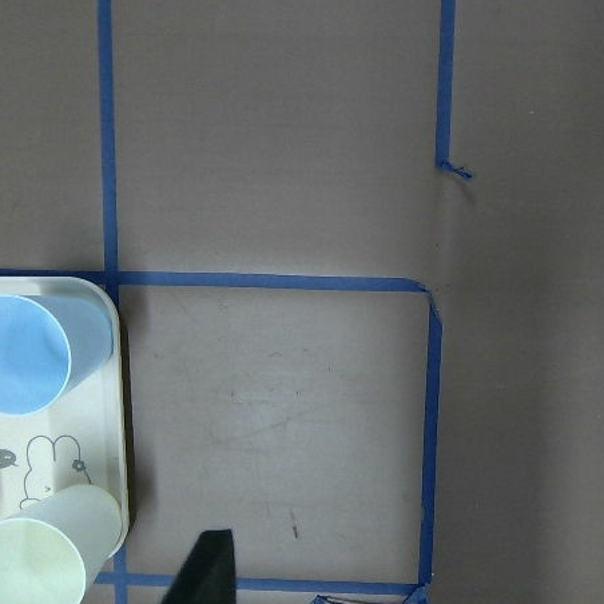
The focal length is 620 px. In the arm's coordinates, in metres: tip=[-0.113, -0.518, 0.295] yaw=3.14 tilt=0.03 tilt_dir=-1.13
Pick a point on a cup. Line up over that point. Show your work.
Cup: at (35, 564)
Where the gripper would land: (407, 361)
Offset right in the image ~ -0.277 m
Offset up in the image ~ -0.141 m
Image right, in the arm's axes = (cos(yaw), sin(yaw)) = (cos(3.14), sin(3.14)) = (-1.000, 0.002)
Image up, in the arm's axes = (-sin(yaw), cos(yaw)) = (-0.002, -1.000)
Move = offset right * image right + offset up * image up = -0.277 * (-1.000, 0.002) + (-0.141) * (-0.002, -1.000) = (0.277, 0.140) m
Goal = tip + move = (-0.113, -0.518) + (0.277, 0.140) = (0.164, -0.378) m
Distance to move = sqrt(0.277**2 + 0.140**2) = 0.310 m
Already lined up (within 0.02 m)? 0.310 >= 0.02, so no
